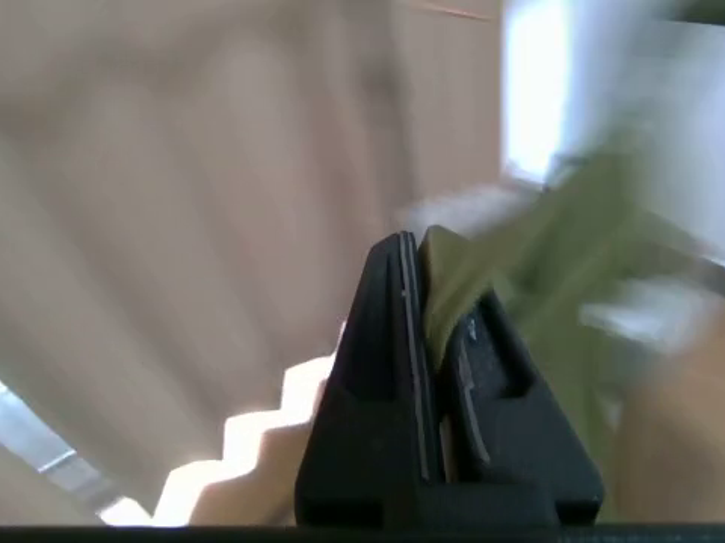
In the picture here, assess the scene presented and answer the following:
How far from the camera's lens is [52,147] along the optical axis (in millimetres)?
680

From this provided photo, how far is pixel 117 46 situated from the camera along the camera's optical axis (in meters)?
0.67

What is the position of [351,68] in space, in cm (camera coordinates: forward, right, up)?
(93.2, -2.2, 38.5)

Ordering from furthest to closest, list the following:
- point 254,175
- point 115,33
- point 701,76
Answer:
point 701,76, point 254,175, point 115,33

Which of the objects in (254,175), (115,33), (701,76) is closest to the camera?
(115,33)

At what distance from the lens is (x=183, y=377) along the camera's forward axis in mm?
969

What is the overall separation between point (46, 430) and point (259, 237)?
0.48 m

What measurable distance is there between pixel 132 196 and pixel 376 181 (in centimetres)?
51.6

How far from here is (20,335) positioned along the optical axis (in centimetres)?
76.1

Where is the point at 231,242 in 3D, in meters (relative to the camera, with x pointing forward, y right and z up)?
(0.919, -0.241, 0.055)

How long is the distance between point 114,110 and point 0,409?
485 mm

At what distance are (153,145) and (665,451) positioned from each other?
43.99 inches

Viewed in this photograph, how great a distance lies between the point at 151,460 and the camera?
102.3 centimetres

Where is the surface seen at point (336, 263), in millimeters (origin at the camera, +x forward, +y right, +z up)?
(1119, -60, 20)

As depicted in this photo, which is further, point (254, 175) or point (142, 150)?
point (254, 175)

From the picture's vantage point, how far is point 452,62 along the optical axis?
1.11 metres

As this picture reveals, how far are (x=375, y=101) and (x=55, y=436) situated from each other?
84.5cm

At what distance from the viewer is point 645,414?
105.1cm

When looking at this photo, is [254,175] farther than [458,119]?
No

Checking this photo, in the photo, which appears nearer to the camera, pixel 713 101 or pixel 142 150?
pixel 142 150

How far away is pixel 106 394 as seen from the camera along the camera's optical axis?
892mm

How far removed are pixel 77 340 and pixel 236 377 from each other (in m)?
0.34

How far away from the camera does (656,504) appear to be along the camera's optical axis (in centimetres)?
92.7
